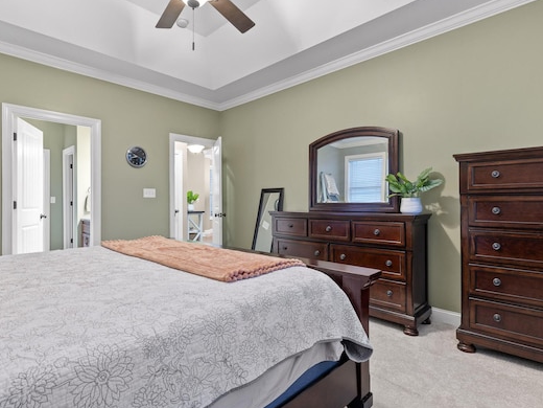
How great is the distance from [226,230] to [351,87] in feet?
9.24

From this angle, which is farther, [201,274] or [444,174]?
[444,174]

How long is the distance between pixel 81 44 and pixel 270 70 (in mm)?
2021

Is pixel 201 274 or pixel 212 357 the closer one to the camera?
pixel 212 357

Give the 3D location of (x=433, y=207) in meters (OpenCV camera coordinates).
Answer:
(1.49, 0.03, 2.97)

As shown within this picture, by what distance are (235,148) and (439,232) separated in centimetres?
308

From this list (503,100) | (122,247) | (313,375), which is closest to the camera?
(313,375)

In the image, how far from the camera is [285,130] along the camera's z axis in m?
4.17

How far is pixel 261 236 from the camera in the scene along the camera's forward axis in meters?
4.37

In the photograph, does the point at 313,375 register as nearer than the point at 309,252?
Yes

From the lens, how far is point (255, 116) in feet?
15.0

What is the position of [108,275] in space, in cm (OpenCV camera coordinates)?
(-76, 33, 143)

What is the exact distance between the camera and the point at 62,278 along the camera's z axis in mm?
1372

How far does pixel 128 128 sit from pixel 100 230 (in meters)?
1.35

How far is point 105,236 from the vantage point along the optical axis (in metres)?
3.82

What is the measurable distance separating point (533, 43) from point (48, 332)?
349cm

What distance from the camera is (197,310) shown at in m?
0.99

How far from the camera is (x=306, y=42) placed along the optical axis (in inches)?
125

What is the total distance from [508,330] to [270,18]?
11.1 feet

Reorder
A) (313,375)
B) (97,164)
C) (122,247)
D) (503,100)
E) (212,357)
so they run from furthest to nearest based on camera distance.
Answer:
(97,164) → (503,100) → (122,247) → (313,375) → (212,357)

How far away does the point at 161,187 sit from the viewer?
4.33m

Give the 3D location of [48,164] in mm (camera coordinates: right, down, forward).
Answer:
(-3730, -655, 5108)

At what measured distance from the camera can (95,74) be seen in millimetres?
3675
